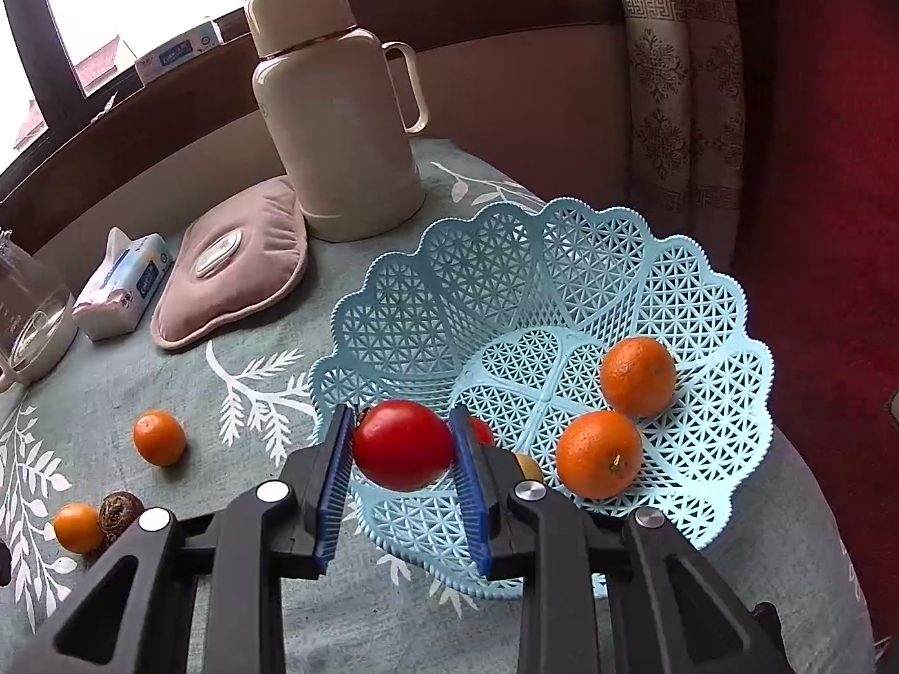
Depth of the red cherry tomato at <400, 443> from the viewer?
10.3 cm

Let's figure out how wide the red cherry tomato at <400, 443> is.
2.7 cm

